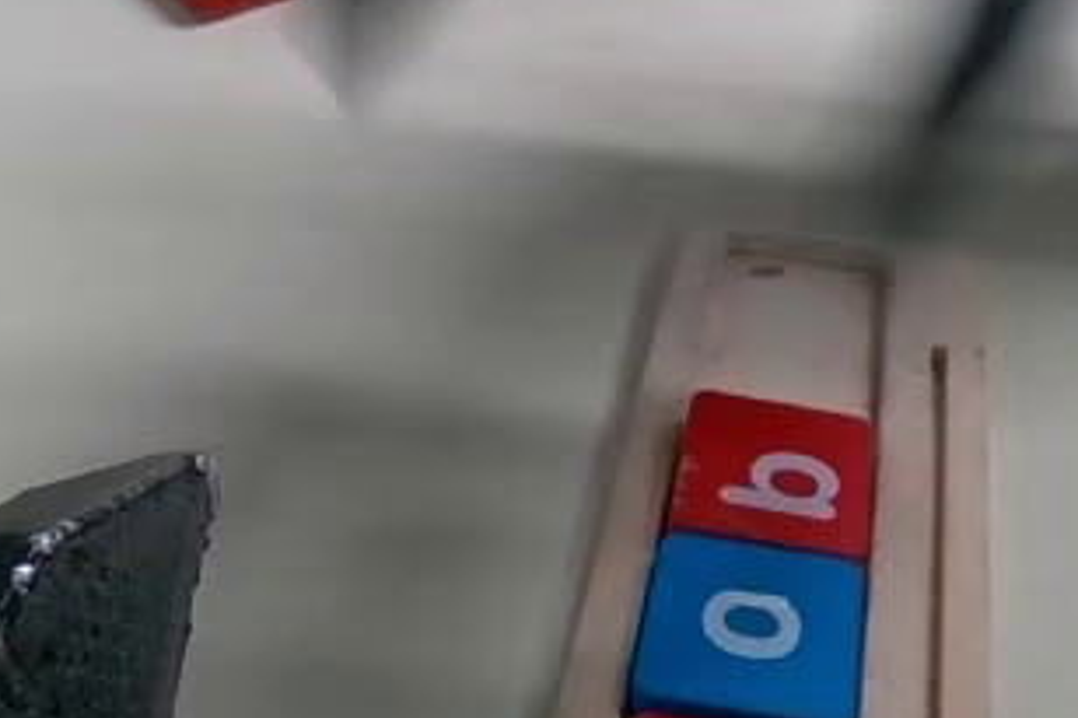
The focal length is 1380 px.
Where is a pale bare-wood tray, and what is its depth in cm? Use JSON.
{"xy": [859, 330], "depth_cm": 26.7}
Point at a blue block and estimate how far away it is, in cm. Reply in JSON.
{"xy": [750, 635], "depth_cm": 20.1}
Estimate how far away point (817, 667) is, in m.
0.197
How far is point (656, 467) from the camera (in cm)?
23.4
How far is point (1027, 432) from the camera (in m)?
0.251
